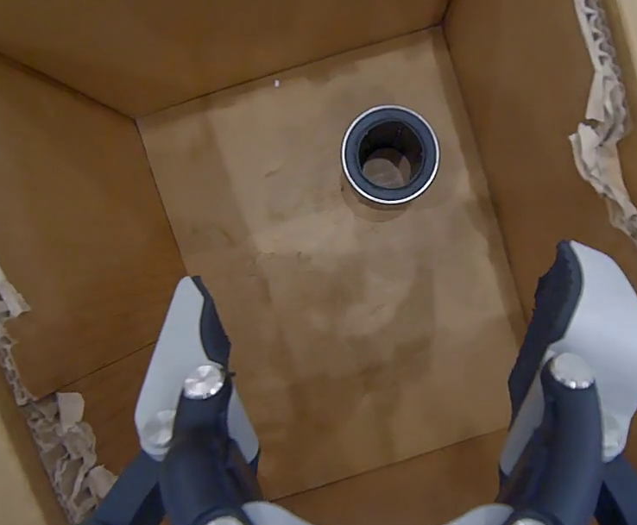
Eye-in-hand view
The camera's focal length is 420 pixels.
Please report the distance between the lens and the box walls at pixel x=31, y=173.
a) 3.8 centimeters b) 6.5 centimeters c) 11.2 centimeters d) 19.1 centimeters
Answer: d
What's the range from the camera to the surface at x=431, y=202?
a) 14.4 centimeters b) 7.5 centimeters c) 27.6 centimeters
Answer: c
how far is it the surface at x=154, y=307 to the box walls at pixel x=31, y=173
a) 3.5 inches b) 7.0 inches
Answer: a
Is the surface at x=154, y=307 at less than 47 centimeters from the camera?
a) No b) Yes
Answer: b
